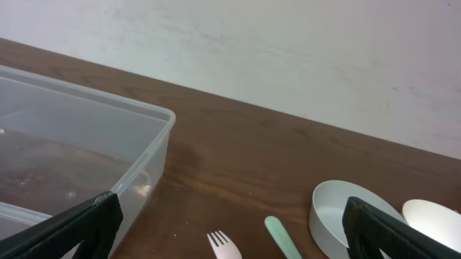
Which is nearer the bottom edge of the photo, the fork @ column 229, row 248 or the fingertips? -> the fork @ column 229, row 248
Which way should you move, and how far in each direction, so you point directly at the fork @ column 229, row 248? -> right by 0.0in and down by 6.1in
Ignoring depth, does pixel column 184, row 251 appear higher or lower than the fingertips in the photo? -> lower
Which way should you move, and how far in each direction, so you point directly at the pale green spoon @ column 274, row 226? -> right by 2.3in and down by 6.5in
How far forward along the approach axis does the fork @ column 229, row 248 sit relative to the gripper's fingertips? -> around 4.2in
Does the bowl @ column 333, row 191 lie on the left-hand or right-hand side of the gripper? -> right
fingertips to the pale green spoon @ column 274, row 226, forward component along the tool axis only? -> around 5.8in
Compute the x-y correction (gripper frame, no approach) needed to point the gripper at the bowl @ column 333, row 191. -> right by 6.0in and down by 6.0in
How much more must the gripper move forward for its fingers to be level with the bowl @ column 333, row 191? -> around 7.8in
